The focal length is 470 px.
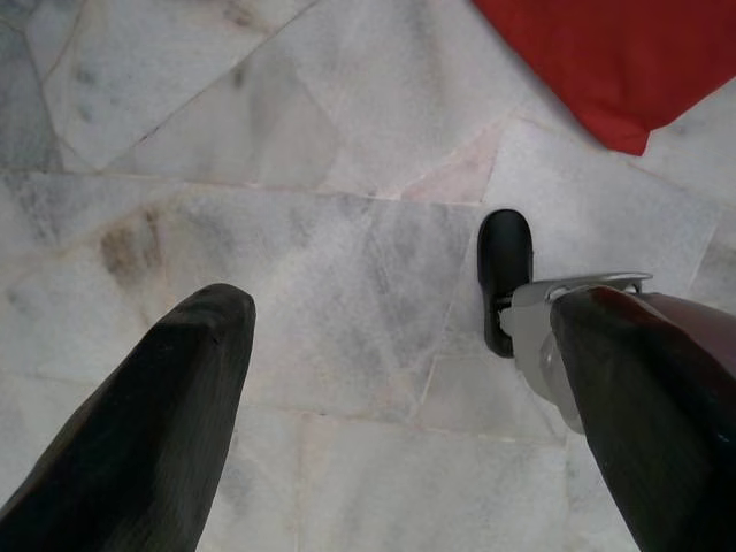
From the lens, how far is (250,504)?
0.683m

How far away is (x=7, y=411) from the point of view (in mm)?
700

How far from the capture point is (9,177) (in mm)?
669

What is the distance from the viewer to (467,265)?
62.0cm

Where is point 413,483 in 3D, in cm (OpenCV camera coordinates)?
(6.2, 29.8, 65.2)

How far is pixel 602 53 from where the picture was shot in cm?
48.7

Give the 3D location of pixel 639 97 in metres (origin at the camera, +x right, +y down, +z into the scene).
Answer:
(0.293, -0.190, 0.498)

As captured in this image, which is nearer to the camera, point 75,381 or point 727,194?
point 727,194

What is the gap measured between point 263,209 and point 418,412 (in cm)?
35.2

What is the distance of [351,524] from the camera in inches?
26.36

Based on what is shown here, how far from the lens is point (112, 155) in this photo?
0.652 metres

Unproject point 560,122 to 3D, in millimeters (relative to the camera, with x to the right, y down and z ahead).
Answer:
(245, -193, 590)

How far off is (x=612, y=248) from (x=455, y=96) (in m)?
0.287

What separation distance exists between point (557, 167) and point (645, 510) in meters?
0.593

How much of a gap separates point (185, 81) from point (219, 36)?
0.075 metres

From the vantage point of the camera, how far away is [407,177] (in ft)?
2.025

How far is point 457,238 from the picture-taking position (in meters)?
0.618

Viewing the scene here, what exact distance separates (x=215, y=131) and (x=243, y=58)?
0.104 metres

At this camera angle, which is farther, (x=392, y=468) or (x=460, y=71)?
(x=392, y=468)

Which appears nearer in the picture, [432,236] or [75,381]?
[432,236]

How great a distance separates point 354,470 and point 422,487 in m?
0.098
